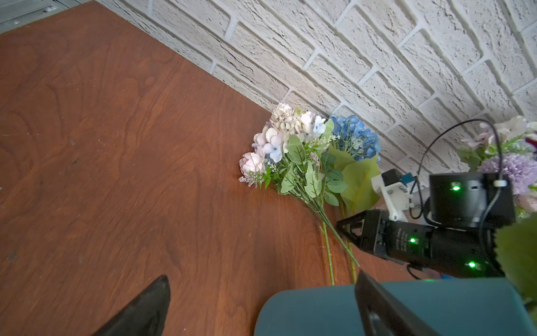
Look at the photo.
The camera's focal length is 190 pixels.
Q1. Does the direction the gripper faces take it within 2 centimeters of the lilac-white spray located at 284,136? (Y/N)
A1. N

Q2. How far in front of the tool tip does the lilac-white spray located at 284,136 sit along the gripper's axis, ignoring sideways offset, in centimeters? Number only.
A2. 24.1

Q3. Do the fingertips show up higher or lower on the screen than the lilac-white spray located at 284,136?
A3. lower

